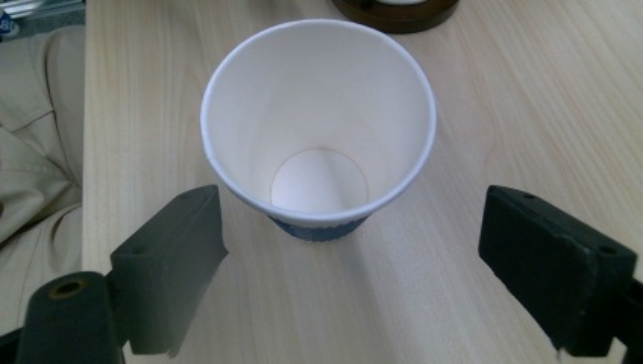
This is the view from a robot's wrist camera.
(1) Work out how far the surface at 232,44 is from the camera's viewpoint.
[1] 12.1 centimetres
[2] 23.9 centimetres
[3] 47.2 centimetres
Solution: 2
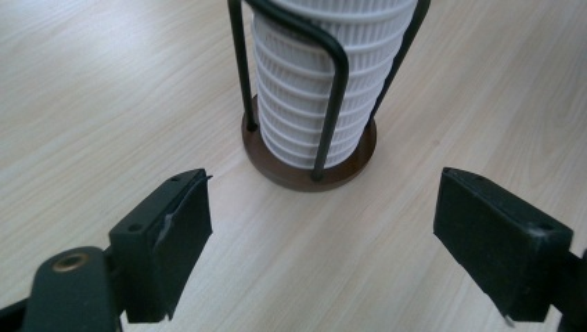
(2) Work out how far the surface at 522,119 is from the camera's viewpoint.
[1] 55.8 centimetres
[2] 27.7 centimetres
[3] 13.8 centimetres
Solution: 2
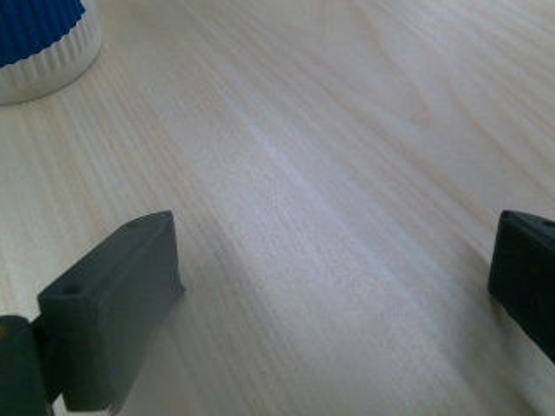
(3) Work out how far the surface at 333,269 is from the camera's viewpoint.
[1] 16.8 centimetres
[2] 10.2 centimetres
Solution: 2
